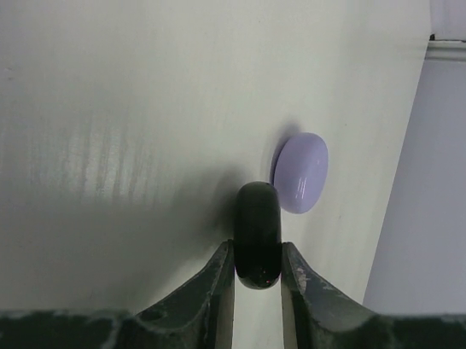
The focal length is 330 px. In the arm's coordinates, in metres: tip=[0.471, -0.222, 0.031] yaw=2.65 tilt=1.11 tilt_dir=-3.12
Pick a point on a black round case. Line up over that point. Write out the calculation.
Black round case: pixel (258, 235)
Going straight down, the gripper lands at: (221, 236)
Offset right in the image: about -0.010 m (measured in the arm's xy plane; from this camera angle, the point appears right of the landing spot)
Offset up in the image: about 0.012 m
Image right, in the arm's axes = (cos(yaw), sin(yaw)) = (cos(2.65), sin(2.65)) = (-0.882, 0.472)
Image up, in the arm's axes = (-sin(yaw), cos(yaw)) = (-0.472, -0.882)
Move = offset right * image right + offset up * image up = -0.010 * (-0.882, 0.472) + 0.012 * (-0.472, -0.882) = (0.003, -0.015) m
New position = tip + move = (0.471, -0.222) + (0.003, -0.015) = (0.474, -0.237) m
Distance to move = sqrt(0.003^2 + (-0.015)^2) = 0.015 m
Already lined up (within 0.02 m)? 0.015 < 0.02, so yes
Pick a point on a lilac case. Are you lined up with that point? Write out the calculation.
Lilac case: pixel (300, 171)
Going straight down, the gripper lands at: (221, 236)
Offset right in the image: about 0.051 m
Offset up in the image: about 0.021 m
Image right, in the arm's axes = (cos(yaw), sin(yaw)) = (cos(2.65), sin(2.65)) = (-0.882, 0.472)
Image up, in the arm's axes = (-sin(yaw), cos(yaw)) = (-0.472, -0.882)
Move = offset right * image right + offset up * image up = 0.051 * (-0.882, 0.472) + 0.021 * (-0.472, -0.882) = (-0.055, 0.006) m
New position = tip + move = (0.471, -0.222) + (-0.055, 0.006) = (0.416, -0.216) m
Distance to move = sqrt((-0.055)^2 + 0.006^2) = 0.055 m
Lined up (within 0.02 m)? 0.055 >= 0.02, so no
